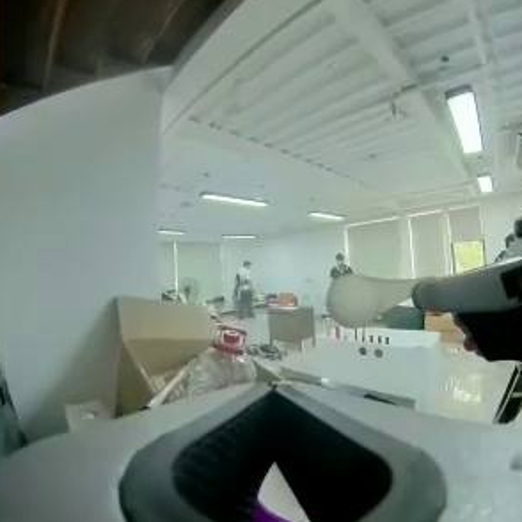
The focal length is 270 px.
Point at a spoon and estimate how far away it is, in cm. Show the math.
Position in the image: (363, 299)
Endpoints: (327, 296), (397, 304)
Size in the image = √((397 − 327)² + (304 − 296)²) = 70 px
True size ≈ 6.0 cm
Distance from the camera = focal length × true size ÷ size in the image = 270 × 6.0 ÷ 70 = 23.1 cm
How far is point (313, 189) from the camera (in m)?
4.182
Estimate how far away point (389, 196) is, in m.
4.473
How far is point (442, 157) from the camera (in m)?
2.898
